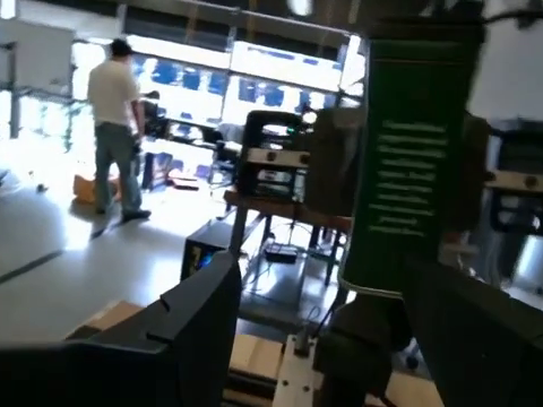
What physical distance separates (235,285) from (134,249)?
334.6 cm

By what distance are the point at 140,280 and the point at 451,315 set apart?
9.284 feet

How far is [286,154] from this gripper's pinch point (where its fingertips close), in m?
0.13

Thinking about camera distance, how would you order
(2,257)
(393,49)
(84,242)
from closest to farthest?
(393,49) → (2,257) → (84,242)

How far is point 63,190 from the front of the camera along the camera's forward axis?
171.59 inches

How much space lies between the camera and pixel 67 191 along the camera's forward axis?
435.2 centimetres

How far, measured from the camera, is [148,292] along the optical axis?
253.0 centimetres

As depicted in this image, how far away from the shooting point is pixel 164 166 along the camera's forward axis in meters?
4.19

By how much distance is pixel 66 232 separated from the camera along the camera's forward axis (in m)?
3.27

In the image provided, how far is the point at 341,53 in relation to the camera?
12.887ft

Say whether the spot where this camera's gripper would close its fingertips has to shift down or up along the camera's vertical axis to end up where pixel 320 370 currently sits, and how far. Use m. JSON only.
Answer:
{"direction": "down", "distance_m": 0.180}

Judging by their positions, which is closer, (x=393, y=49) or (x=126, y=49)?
(x=393, y=49)

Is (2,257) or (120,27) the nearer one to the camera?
(2,257)

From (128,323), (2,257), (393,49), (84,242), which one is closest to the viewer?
(128,323)

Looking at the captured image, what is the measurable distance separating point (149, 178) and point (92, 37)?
1631mm

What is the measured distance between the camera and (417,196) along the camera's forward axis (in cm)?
11.1

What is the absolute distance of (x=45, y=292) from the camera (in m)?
2.30

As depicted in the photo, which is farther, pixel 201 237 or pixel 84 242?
pixel 84 242

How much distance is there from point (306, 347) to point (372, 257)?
1.740 ft

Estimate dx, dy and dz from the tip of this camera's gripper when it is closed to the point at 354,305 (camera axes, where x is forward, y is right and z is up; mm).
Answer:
(333, 87, -105)

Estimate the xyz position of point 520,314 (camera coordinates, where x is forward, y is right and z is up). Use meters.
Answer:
(0.064, 0.046, -0.020)

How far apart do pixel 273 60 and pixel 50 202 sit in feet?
9.17

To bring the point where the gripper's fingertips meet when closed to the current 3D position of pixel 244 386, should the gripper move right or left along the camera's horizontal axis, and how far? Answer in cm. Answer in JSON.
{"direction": "left", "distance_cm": 5.1}

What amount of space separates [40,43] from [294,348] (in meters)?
4.62

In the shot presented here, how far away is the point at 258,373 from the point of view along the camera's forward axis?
1.770ft

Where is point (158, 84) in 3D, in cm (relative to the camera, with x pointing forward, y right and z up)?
(407.8, -123.4, 131.0)

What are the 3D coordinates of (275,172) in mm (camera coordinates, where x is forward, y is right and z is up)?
(238, 3, 20)
